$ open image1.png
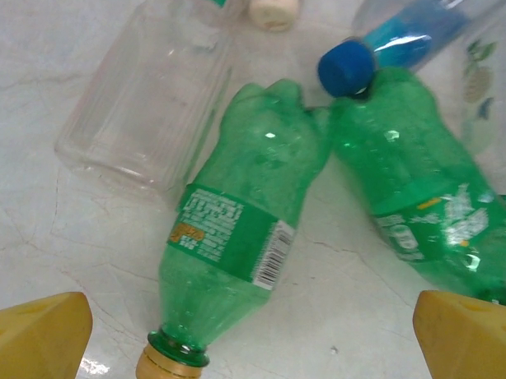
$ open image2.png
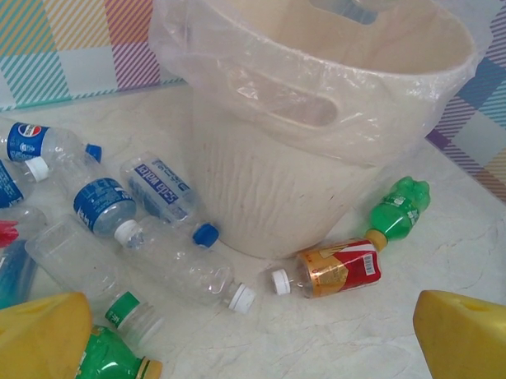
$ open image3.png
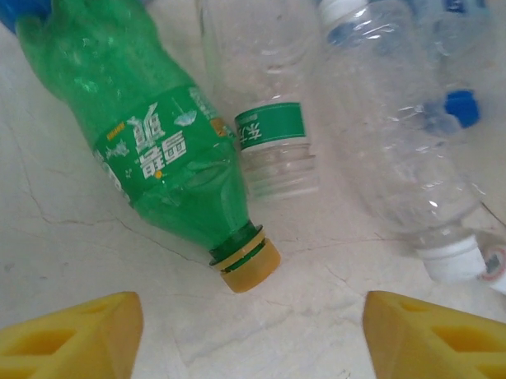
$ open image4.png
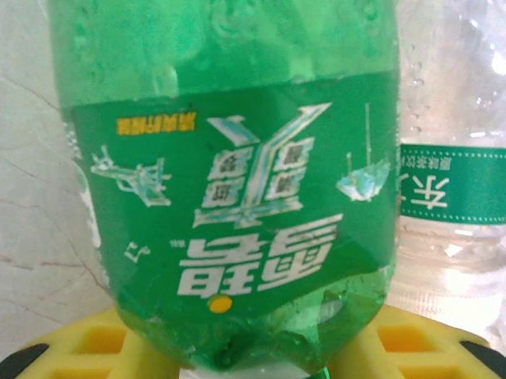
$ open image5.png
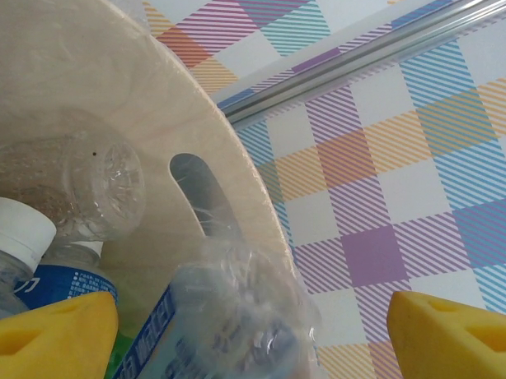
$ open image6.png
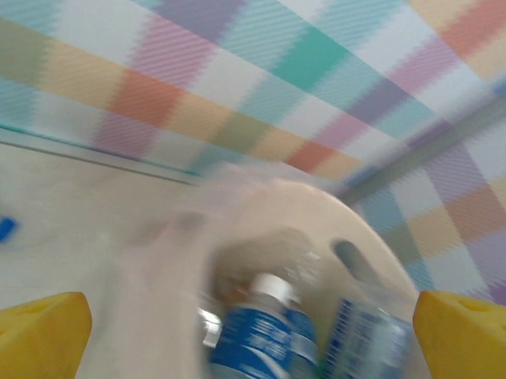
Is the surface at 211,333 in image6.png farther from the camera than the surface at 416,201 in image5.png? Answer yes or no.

No

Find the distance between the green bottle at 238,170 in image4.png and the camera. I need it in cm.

4.3

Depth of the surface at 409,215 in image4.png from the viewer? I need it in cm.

8.0

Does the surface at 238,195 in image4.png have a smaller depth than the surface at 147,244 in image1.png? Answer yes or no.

Yes

